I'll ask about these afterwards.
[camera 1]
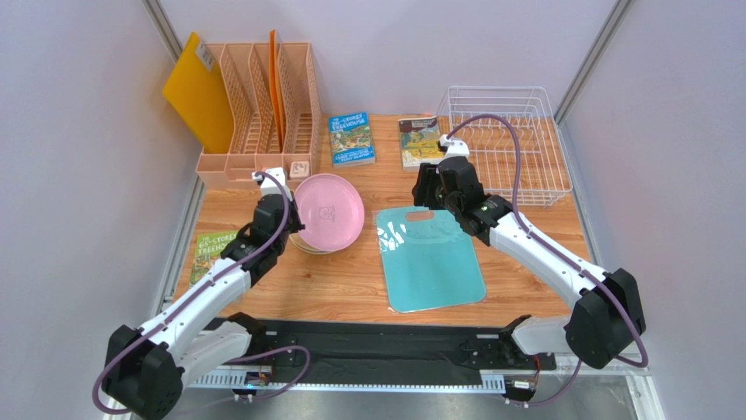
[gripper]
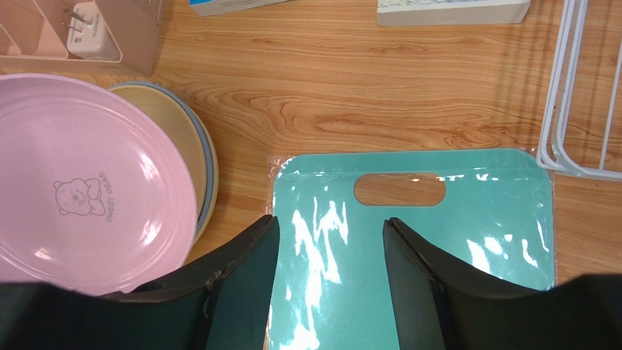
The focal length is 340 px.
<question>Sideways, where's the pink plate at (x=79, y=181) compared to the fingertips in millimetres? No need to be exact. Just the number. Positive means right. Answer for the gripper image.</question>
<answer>-206</answer>
